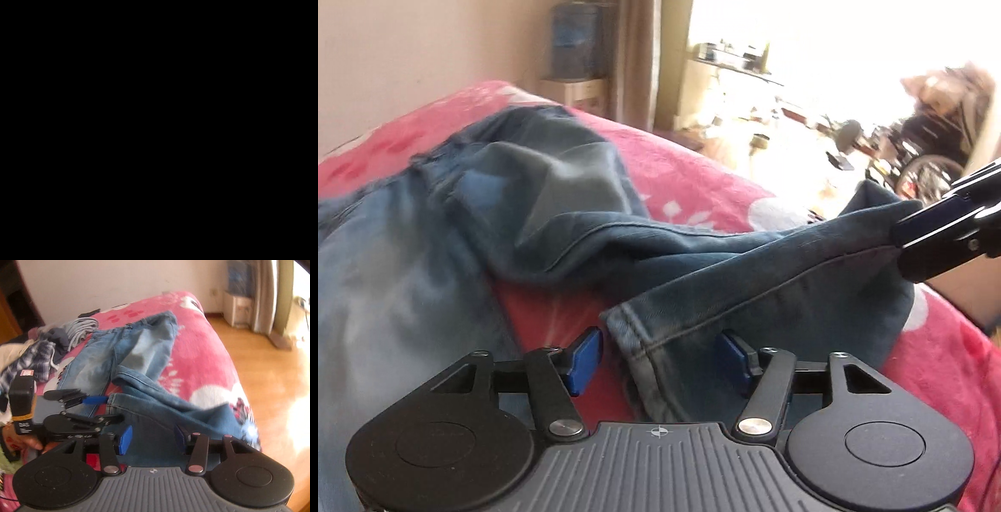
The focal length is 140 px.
Estimate the distance between the camera and pixel (113, 341).
a: 0.13 metres
b: 0.24 metres
c: 0.07 metres
d: 0.44 metres
d
depth of the white cabinet at (240, 310)
a: 1.07 metres
b: 0.51 metres
c: 0.24 metres
a
How far from pixel (55, 294) is the pink patterned bed cover at (197, 357)?
a: 3.67 metres
b: 1.93 metres
b
camera to the wooden floor at (271, 368) distance pls
a: 1.46 metres
b: 0.84 metres
b
